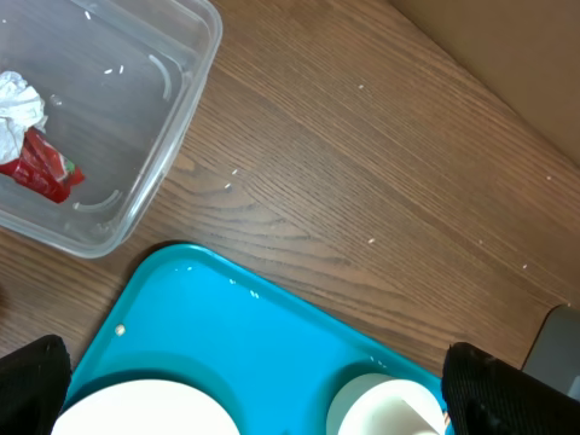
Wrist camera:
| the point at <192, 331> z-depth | 35.6 cm |
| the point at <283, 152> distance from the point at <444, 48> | 22.0 cm |
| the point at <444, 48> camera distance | 44.1 cm |
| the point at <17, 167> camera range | 27.7 cm |
